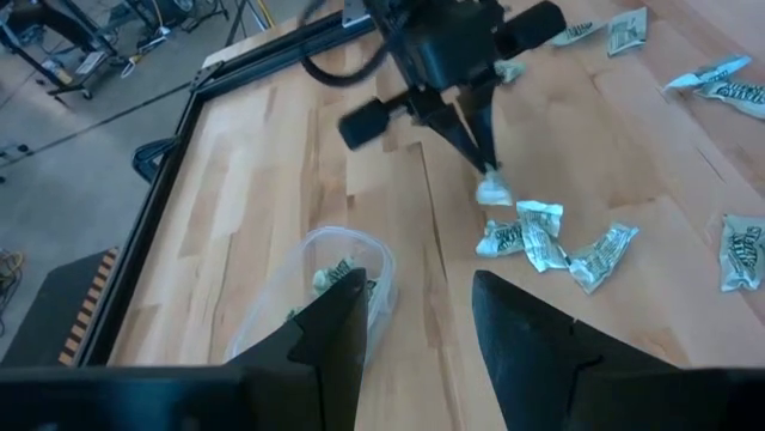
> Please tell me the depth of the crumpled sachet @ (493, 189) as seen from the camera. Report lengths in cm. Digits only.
32.4
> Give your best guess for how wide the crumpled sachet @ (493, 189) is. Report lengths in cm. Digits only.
2.6
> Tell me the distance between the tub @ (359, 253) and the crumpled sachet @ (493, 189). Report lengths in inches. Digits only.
5.1
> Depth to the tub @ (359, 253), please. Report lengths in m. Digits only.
0.355
